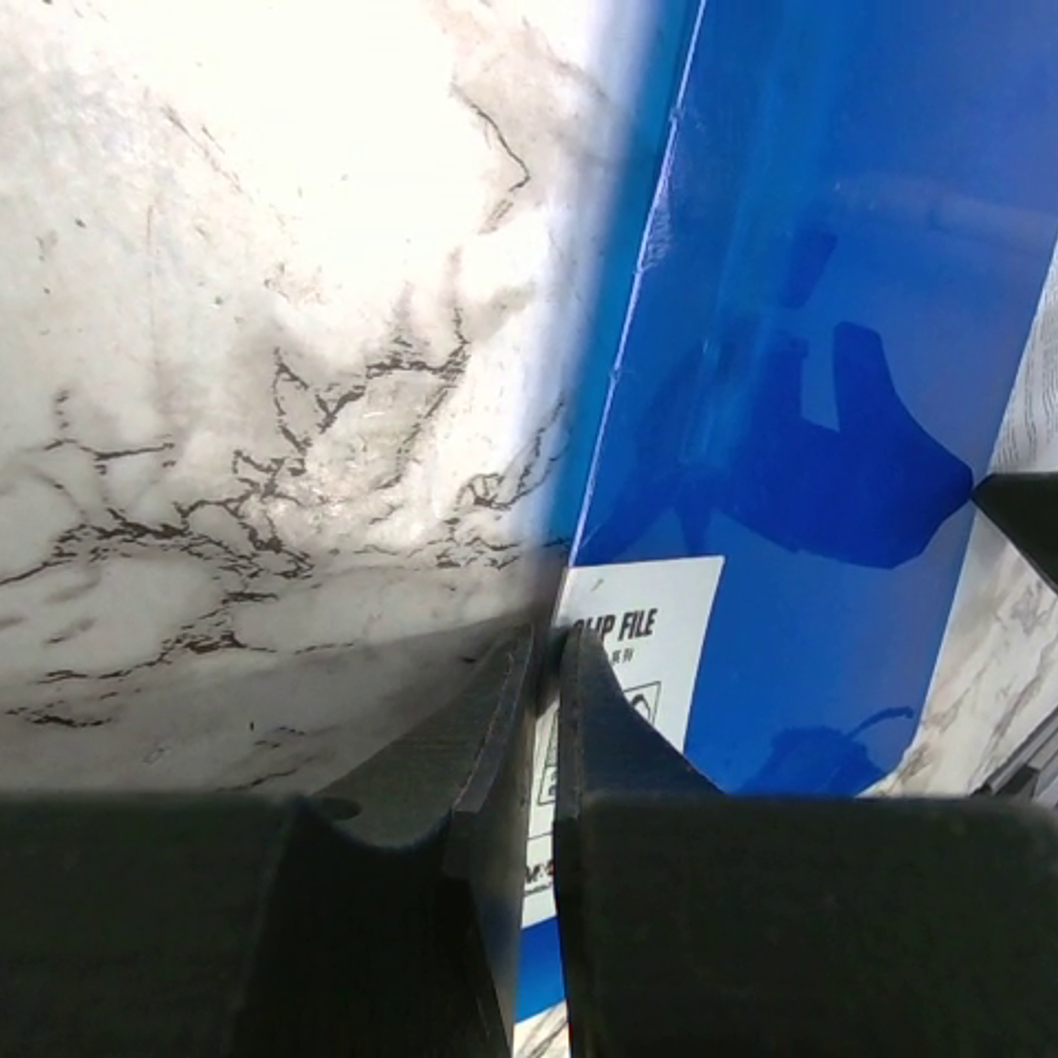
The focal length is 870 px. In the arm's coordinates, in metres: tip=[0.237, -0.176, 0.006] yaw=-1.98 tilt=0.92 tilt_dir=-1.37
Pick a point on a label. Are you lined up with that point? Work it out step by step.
Label: pixel (649, 607)
Going straight down, the gripper lands at: (521, 636)
Gap right in the picture ~ 0.030 m
Gap up in the picture ~ -0.004 m
Picture right, in the arm's axes = (cos(yaw), sin(yaw)) = (cos(-1.98), sin(-1.98)) = (-0.398, -0.917)
Picture up, in the arm's axes = (-sin(yaw), cos(yaw)) = (0.917, -0.398)
Move = gap right * picture right + gap up * picture up = 0.030 * (-0.398, -0.917) + (-0.004) * (0.917, -0.398) = (-0.016, -0.026) m
Target = tip + move = (0.237, -0.176) + (-0.016, -0.026) = (0.221, -0.202) m
Distance to move = sqrt((-0.016)**2 + (-0.026)**2) = 0.031 m
Lined up (within 0.02 m)? 0.031 >= 0.02, so no
